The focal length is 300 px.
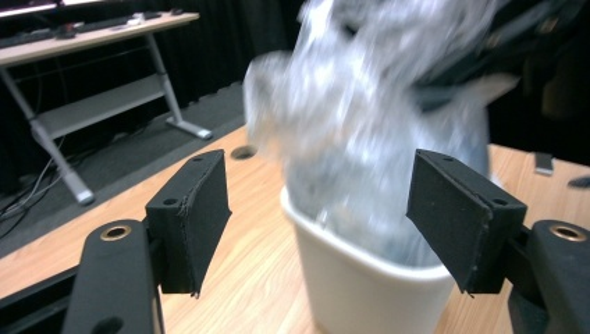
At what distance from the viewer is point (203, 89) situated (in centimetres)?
263.0

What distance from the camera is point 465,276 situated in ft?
0.256

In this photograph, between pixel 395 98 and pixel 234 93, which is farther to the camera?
pixel 234 93

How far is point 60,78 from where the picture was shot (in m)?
1.786

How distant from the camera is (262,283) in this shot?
0.334 meters

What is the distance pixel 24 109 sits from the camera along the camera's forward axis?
152.2 centimetres

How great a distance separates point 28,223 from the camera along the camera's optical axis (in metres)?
1.470

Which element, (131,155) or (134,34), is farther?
(131,155)

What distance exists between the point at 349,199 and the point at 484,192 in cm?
9.6

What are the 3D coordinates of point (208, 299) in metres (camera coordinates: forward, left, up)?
(0.323, 0.094, -0.142)

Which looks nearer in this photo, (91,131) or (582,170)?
(582,170)

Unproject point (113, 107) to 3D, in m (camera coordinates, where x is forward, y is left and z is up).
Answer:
(1.901, 1.152, 0.377)

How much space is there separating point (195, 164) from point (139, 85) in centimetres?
224.8

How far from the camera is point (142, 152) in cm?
196.2

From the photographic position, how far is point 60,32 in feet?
4.981

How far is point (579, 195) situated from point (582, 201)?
0.013 m

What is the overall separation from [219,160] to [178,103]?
2.597 meters

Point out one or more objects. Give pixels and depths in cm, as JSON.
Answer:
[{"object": "blurred bag", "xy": [369, 125], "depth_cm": 16.2}, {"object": "bin", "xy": [348, 285], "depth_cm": 20.0}]
